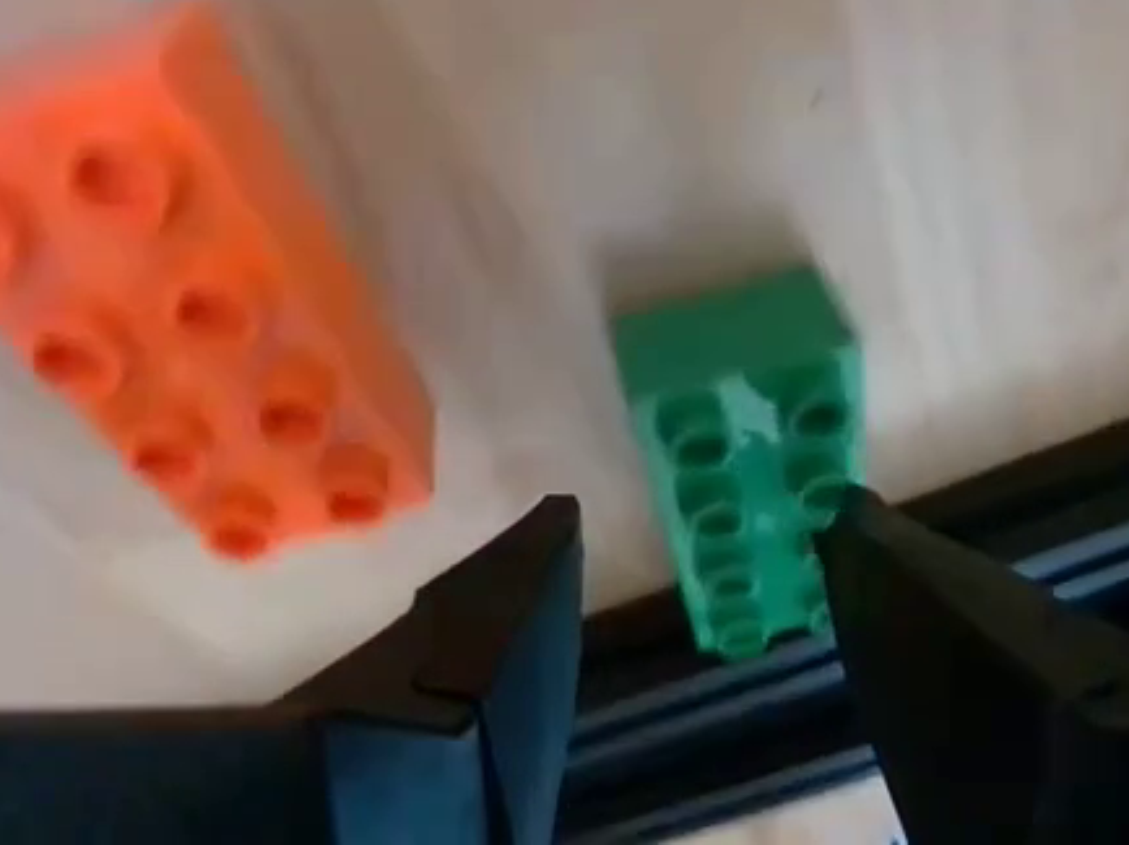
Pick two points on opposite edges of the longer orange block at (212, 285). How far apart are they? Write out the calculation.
True span: about 3.4 cm
Edges: (43, 380), (322, 224)
Apparent span = sqrt((322 - 43)^2 + (380 - 224)^2) = 320 px
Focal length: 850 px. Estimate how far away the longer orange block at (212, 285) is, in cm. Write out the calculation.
Distance = focal length * true span / apparent span = 850 * 3.4 / 320 = 9.0 cm
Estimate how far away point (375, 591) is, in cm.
15.4
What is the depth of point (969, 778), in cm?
7.0
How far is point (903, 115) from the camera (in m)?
0.10
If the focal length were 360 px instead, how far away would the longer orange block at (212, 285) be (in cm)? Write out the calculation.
Distance = focal length * true span / apparent span = 360 * 3.4 / 320 = 3.8 cm
